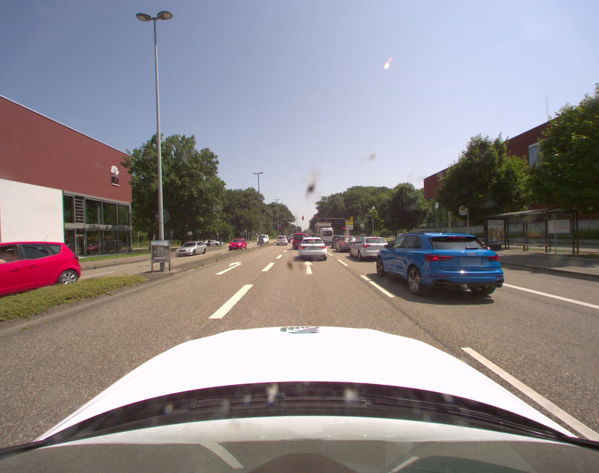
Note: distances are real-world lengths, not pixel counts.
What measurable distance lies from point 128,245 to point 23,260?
33498 millimetres

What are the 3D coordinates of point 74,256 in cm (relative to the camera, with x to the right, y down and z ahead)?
(-746, 67, 791)

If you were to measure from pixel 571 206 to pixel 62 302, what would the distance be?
1955 cm

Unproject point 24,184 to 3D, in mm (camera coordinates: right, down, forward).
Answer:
(-25154, -4640, 21733)

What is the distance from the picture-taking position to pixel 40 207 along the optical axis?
2311 centimetres

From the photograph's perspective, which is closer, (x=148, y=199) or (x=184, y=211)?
(x=148, y=199)

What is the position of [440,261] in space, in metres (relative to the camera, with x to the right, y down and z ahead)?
(3.18, 0.56, 5.50)

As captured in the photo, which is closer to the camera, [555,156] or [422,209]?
[555,156]

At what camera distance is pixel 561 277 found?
830 cm

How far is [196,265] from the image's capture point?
37.3 feet

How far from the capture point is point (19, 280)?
6285mm

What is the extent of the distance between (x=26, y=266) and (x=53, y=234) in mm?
25004

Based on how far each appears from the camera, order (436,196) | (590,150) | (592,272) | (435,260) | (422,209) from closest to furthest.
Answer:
(435,260)
(592,272)
(590,150)
(436,196)
(422,209)

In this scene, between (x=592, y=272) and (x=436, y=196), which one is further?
(x=436, y=196)

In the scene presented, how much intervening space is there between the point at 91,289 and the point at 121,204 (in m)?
34.7

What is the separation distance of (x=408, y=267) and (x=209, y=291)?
18.0ft

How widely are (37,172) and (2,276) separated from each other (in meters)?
25.6

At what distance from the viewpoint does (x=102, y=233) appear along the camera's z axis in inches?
1190

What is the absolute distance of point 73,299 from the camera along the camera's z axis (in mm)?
5267

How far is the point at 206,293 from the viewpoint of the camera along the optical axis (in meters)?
6.53

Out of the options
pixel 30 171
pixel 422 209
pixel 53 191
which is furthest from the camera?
pixel 422 209

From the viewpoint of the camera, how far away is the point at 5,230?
2027 centimetres

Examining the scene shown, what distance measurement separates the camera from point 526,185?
1320 centimetres
